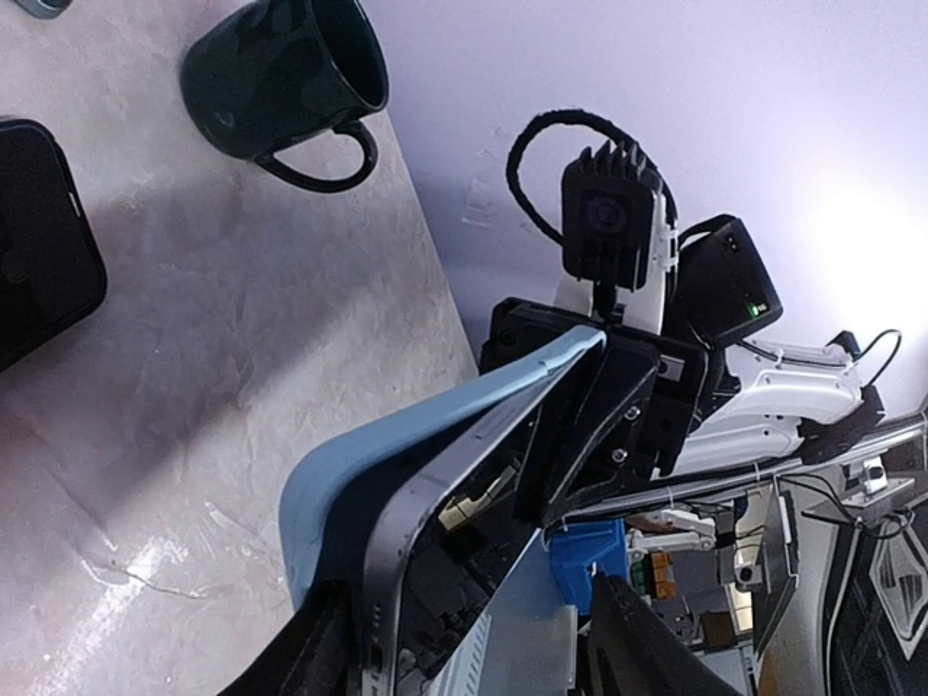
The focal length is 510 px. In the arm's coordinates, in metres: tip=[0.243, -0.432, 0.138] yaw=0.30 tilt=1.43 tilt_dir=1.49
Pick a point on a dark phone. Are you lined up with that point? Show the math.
Dark phone: pixel (52, 274)
Going straight down, the gripper lands at: (110, 596)
Offset right in the picture ~ -0.071 m
Offset up in the picture ~ 0.081 m
Picture right, in the arm's axes = (cos(yaw), sin(yaw)) = (cos(0.30), sin(0.30)) = (0.955, 0.296)
Picture up, in the arm's axes = (-sin(yaw), cos(yaw)) = (-0.296, 0.955)
Move = offset right * picture right + offset up * picture up = -0.071 * (0.955, 0.296) + 0.081 * (-0.296, 0.955) = (-0.092, 0.056) m
Goal = tip + move = (0.243, -0.432) + (-0.092, 0.056) = (0.151, -0.376) m
Distance to move = sqrt((-0.092)**2 + 0.056**2) = 0.108 m
Lined up (within 0.02 m)? 0.108 >= 0.02, so no
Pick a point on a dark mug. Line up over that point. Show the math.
Dark mug: pixel (287, 71)
Going straight down, the gripper lands at: (110, 596)
Offset right in the picture ~ -0.062 m (measured parallel to the ground, though from here the point appears right of the landing spot)
Offset up in the picture ~ 0.206 m
Picture right, in the arm's axes = (cos(yaw), sin(yaw)) = (cos(0.30), sin(0.30)) = (0.955, 0.296)
Picture up, in the arm's axes = (-sin(yaw), cos(yaw)) = (-0.296, 0.955)
Move = offset right * picture right + offset up * picture up = -0.062 * (0.955, 0.296) + 0.206 * (-0.296, 0.955) = (-0.120, 0.178) m
Goal = tip + move = (0.243, -0.432) + (-0.120, 0.178) = (0.123, -0.254) m
Distance to move = sqrt((-0.120)**2 + 0.178**2) = 0.215 m
Already lined up (within 0.02 m)? 0.215 >= 0.02, so no
